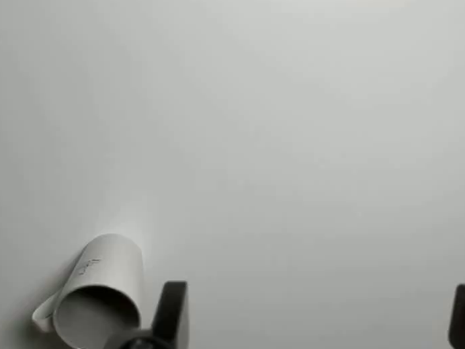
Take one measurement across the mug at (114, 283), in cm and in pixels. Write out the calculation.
Physical size ≈ 13.6 cm
Edge pixels: (66, 344), (141, 250)
Apparent size = √((141 - 66)² + (344 - 250)²) = 120 px
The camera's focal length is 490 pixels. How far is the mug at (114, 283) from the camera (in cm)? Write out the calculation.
Depth = focal length · physical size / apparent size = 490 · 13.6 / 120 = 55.5 cm
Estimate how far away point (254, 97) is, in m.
0.53
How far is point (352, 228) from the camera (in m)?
0.61
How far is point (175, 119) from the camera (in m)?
0.53
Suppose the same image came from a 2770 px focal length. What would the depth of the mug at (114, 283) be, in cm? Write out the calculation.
Depth = focal length · physical size / apparent size = 2770 · 13.6 / 120 = 313.9 cm
